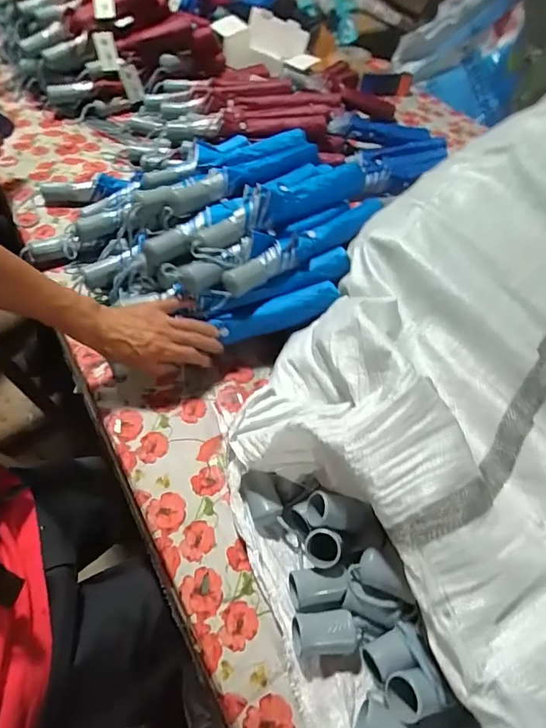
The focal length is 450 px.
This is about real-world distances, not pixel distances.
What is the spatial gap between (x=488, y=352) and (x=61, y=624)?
0.561m

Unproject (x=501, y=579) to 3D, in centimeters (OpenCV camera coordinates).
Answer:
(19.3, 18.2, 37.8)

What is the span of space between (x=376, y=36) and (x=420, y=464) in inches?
59.60

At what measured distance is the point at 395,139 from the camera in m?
0.972

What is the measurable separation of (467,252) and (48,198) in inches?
28.67

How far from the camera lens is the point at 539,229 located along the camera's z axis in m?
0.562

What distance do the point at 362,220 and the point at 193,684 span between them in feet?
2.745

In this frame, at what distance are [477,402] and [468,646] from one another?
0.793ft

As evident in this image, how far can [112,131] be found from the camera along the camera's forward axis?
3.281ft

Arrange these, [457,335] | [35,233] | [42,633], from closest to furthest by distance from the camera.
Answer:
[42,633] < [457,335] < [35,233]

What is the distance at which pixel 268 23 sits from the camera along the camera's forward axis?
3.820ft

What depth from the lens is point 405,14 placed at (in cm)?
145.6

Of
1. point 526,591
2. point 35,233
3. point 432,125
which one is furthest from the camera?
point 432,125

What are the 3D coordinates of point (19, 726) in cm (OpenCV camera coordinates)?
(-22.1, 31.6, 38.9)

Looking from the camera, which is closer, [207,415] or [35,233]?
[207,415]

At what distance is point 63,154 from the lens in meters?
0.931

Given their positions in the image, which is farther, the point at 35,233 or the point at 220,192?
the point at 35,233

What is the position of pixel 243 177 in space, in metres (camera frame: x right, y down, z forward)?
(-0.045, -0.284, 0.682)

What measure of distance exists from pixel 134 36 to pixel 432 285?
2.758ft

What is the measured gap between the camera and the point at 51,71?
928mm

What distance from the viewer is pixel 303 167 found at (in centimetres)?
74.1

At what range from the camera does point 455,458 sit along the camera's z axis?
42.1 centimetres

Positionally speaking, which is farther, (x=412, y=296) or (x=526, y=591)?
(x=412, y=296)
